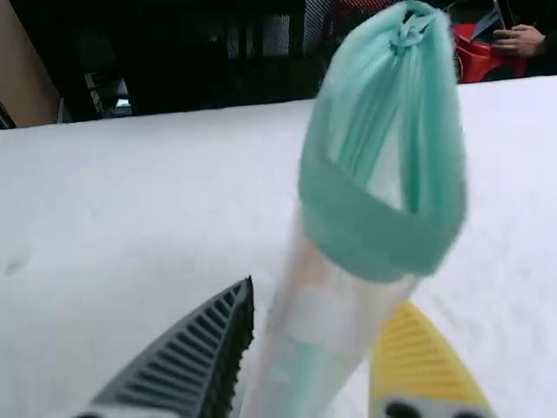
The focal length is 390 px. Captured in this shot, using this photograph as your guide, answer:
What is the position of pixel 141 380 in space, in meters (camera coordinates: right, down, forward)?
(-0.029, 0.037, 0.085)

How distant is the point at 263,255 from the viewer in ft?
1.07

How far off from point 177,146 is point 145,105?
0.27 meters

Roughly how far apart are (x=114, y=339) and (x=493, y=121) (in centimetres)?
48.1

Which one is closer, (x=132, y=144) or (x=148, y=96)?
(x=132, y=144)

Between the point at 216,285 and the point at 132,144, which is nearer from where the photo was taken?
the point at 216,285

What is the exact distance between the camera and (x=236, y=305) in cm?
11.6

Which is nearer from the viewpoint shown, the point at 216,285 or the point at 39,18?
the point at 216,285

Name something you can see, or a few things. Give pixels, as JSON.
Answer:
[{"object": "clear pouch", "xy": [339, 296]}]

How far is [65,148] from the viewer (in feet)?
1.37

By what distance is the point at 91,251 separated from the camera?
1.063 feet

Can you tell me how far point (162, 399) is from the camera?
8.0 centimetres

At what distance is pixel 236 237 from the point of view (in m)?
0.34

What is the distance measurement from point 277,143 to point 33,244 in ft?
0.84

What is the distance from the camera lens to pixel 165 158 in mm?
415

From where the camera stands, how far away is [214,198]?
0.37 metres

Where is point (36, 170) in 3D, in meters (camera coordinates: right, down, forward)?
(-0.241, -0.038, 0.392)

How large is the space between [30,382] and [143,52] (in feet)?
1.53
